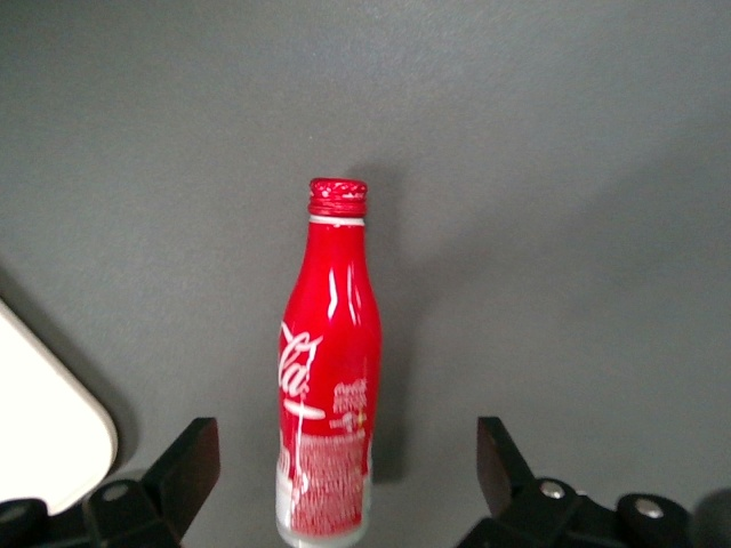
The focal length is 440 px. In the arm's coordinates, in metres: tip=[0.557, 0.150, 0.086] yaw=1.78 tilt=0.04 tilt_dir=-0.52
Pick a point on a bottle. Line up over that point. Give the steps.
Bottle: at (329, 383)
Where the gripper would land: (349, 392)
Error right in the image ~ -0.008 m
Error up in the image ~ 0.005 m
Image right, in the arm's axes = (cos(yaw), sin(yaw)) = (cos(1.78), sin(1.78)) = (-0.208, 0.978)
Image up, in the arm's axes = (-sin(yaw), cos(yaw)) = (-0.978, -0.208)
Move = error right * image right + error up * image up = -0.008 * (-0.208, 0.978) + 0.005 * (-0.978, -0.208) = (-0.003, -0.009) m
Target = tip + move = (0.557, 0.150) + (-0.003, -0.009) = (0.554, 0.141) m
Distance to move = sqrt((-0.003)**2 + (-0.009)**2) = 0.009 m
Lined up before moving (within 0.02 m)? 0.009 < 0.02, so yes
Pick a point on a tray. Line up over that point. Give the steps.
Tray: at (47, 425)
Where the gripper would land: (349, 392)
Error right in the image ~ -0.183 m
Error up in the image ~ -0.046 m
Image right, in the arm's axes = (cos(yaw), sin(yaw)) = (cos(1.78), sin(1.78)) = (-0.208, 0.978)
Image up, in the arm's axes = (-sin(yaw), cos(yaw)) = (-0.978, -0.208)
Move = error right * image right + error up * image up = -0.183 * (-0.208, 0.978) + (-0.046) * (-0.978, -0.208) = (0.083, -0.169) m
Target = tip + move = (0.557, 0.150) + (0.083, -0.169) = (0.640, -0.019) m
Distance to move = sqrt(0.083**2 + (-0.169)**2) = 0.188 m
Lined up before moving (within 0.02 m)? 0.188 >= 0.02, so no
